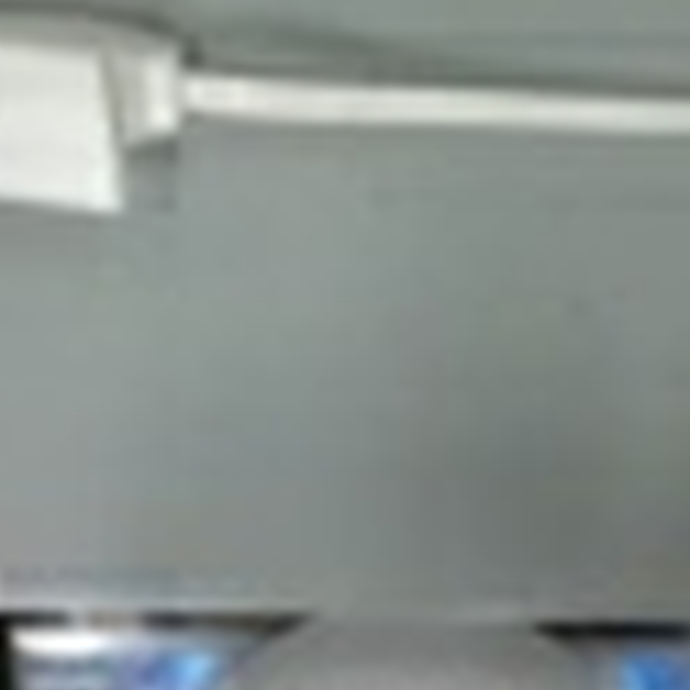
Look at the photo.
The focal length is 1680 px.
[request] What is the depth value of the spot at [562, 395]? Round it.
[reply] Roughly 35 cm from the viewpoint.
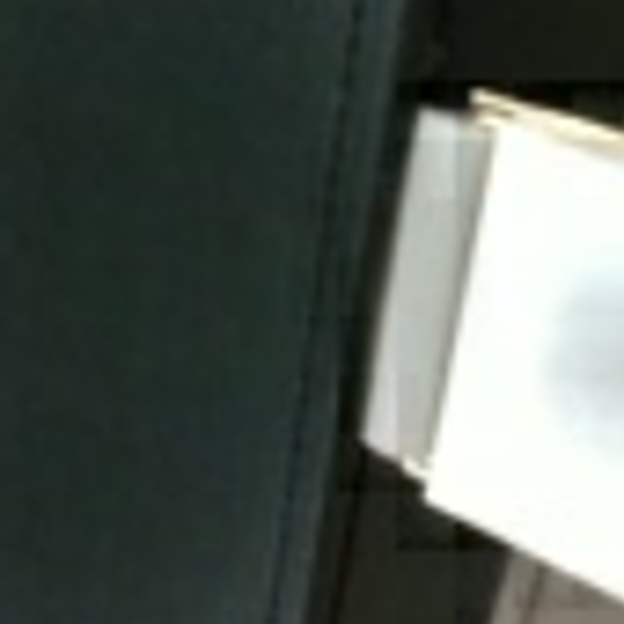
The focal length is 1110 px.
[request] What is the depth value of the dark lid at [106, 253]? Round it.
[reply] Roughly 16 cm from the viewpoint.
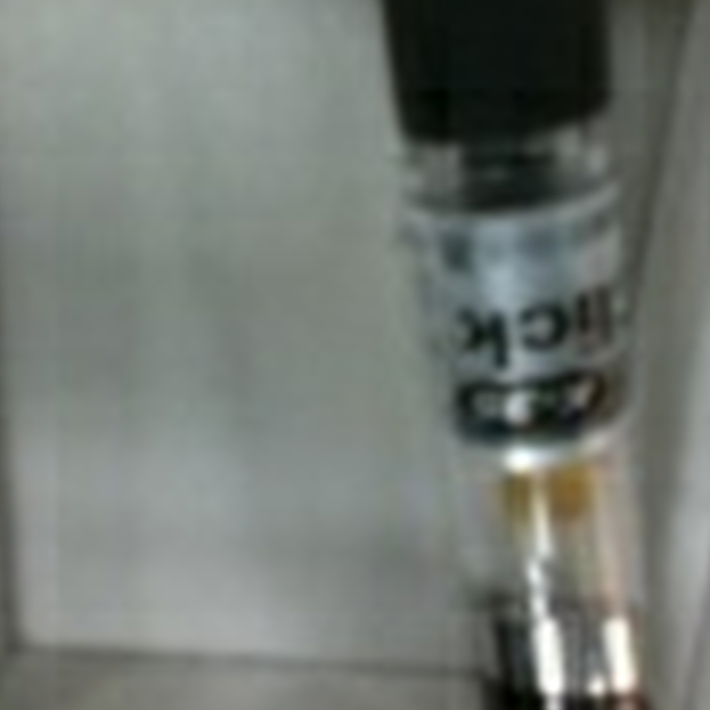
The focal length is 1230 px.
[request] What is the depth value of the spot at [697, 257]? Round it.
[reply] Roughly 8 cm from the viewpoint.
